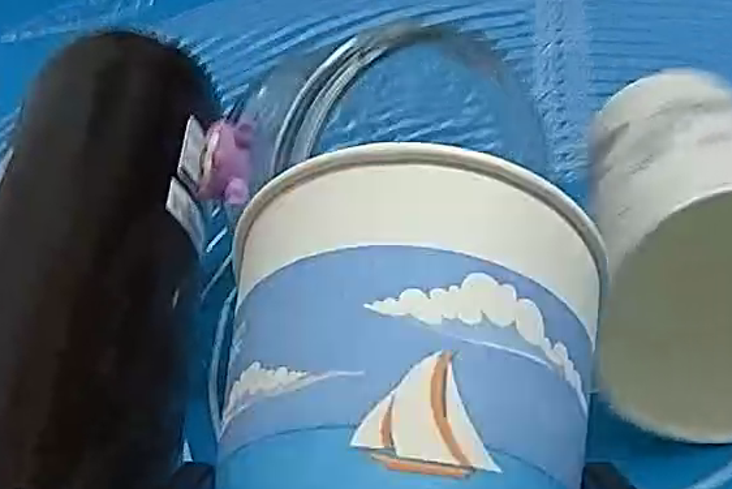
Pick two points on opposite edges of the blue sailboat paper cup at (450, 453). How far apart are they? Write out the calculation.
True span ≈ 5.2 cm
Opposite edges: (221, 432), (580, 466)
Span in pixels = √((580 − 221)² + (466 − 432)²) = 361 px
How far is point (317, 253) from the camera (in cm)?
14.2
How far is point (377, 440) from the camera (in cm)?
12.5
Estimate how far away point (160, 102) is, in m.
0.272
